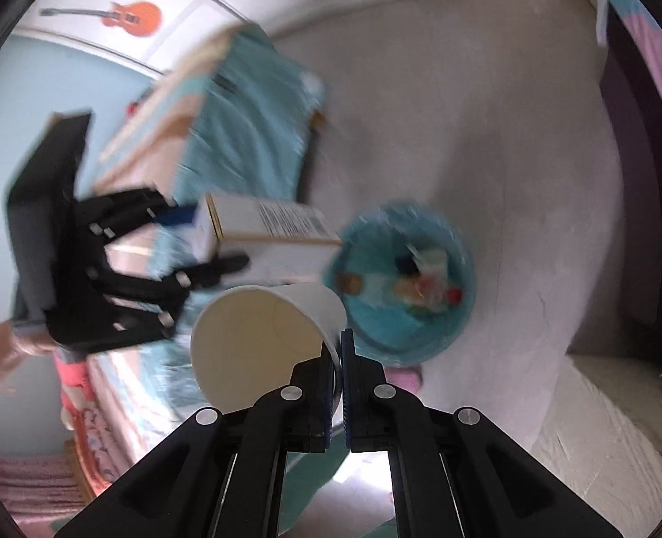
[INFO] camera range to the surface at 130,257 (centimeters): 49
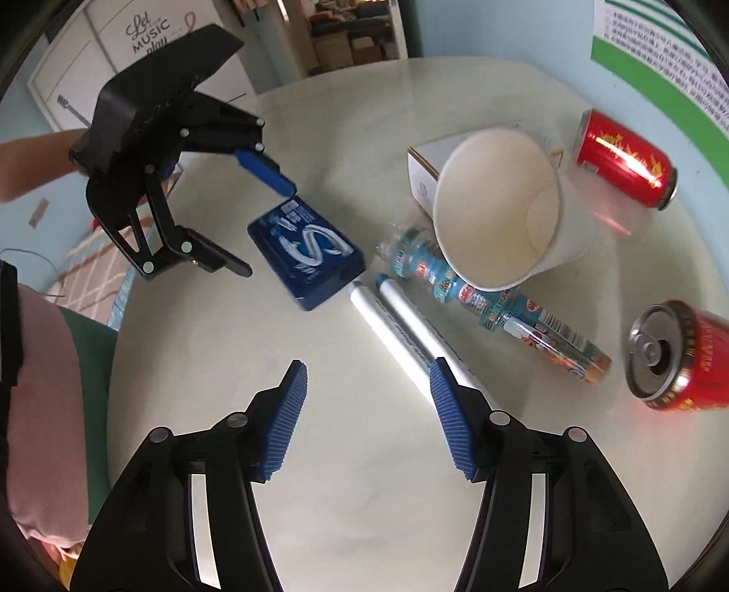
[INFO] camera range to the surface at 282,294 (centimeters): 19
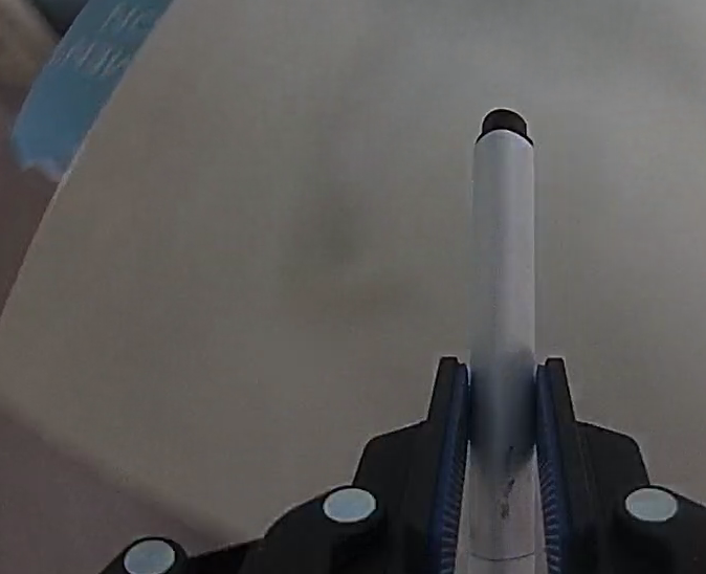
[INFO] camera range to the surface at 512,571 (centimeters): 11
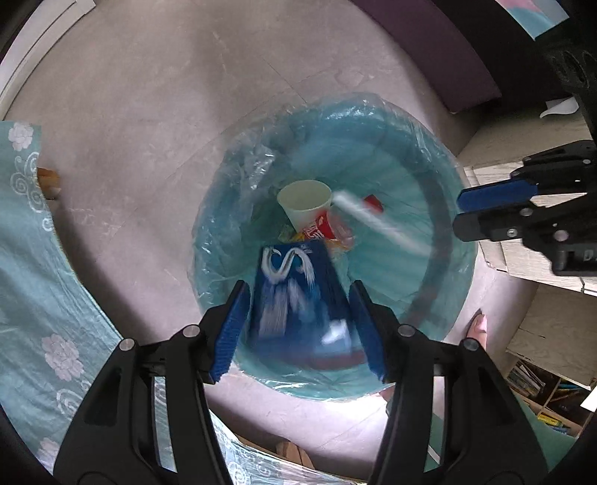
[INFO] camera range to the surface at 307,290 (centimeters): 11
